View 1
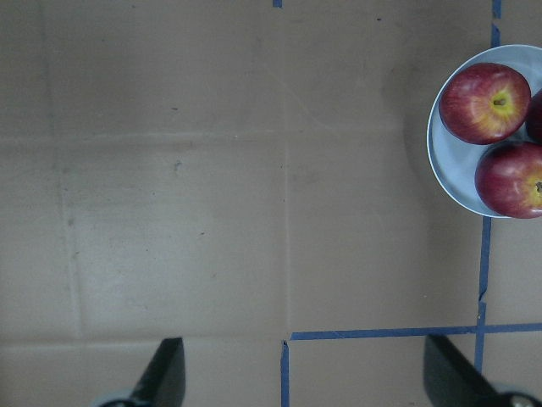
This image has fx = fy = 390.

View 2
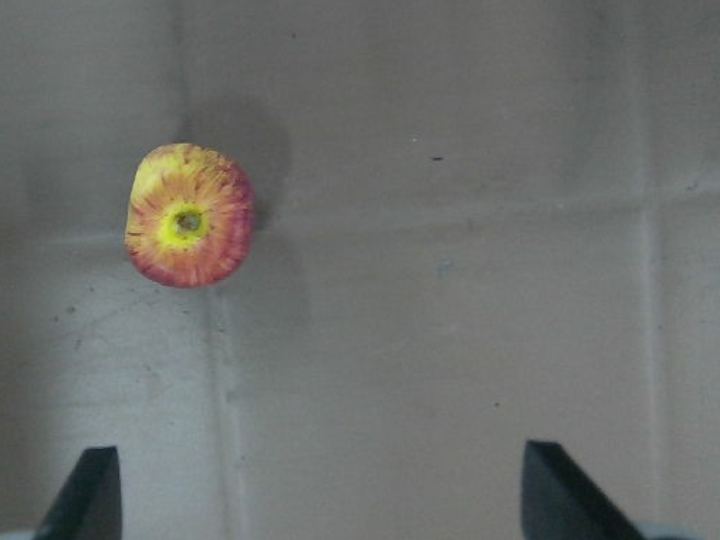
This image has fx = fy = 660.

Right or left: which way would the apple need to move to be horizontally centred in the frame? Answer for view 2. right
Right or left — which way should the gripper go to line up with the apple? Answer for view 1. right
